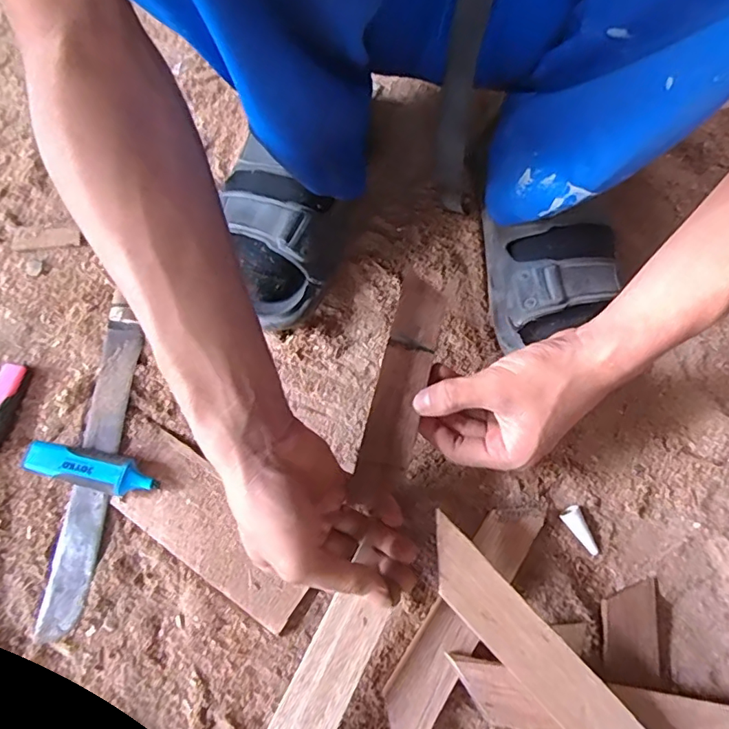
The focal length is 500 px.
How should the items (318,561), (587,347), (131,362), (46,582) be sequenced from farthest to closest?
(131,362)
(46,582)
(587,347)
(318,561)

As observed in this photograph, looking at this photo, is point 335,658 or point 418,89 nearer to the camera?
point 335,658

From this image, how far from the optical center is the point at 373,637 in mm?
313

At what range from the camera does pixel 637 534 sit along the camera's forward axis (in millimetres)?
389

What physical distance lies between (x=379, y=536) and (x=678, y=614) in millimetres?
233

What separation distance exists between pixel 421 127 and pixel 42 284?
39.1 centimetres

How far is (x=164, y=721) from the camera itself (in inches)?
12.82

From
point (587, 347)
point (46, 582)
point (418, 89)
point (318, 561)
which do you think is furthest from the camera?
point (418, 89)

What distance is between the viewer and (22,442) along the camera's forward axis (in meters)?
0.40

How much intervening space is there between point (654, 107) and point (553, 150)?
4.01 inches

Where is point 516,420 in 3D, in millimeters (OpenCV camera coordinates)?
(98, 36, 325)

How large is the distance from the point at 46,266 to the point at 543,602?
499mm

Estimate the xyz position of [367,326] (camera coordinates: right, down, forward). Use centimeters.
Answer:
(0.3, -3.3, 43.7)

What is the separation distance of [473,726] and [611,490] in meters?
0.20

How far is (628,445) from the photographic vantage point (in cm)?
41.0

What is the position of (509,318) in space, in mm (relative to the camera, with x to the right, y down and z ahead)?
(117, -37, 406)

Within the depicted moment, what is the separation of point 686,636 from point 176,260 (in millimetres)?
433

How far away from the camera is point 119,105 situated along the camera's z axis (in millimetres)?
263

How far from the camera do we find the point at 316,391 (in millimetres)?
419

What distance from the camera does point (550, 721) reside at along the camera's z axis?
0.31 metres

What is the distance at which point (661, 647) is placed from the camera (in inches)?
14.21

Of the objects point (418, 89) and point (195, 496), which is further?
point (418, 89)

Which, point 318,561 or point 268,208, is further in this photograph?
point 268,208
